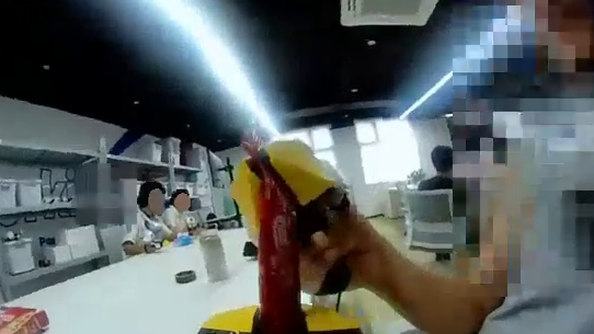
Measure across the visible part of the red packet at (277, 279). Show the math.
Real span ≈ 1.5 cm
Edges: (260, 281), (298, 278)
Apparent span = sqrt((298 - 260)^2 + (281 - 278)^2) = 38 px
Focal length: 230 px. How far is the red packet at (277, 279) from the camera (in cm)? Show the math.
Depth = focal length * real span / apparent span = 230 * 1.5 / 38 = 9.1 cm
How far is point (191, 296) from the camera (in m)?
0.588
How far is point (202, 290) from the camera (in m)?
0.629
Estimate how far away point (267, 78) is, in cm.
293.9
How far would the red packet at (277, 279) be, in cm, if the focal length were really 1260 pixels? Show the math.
Depth = focal length * real span / apparent span = 1260 * 1.5 / 38 = 49.7 cm
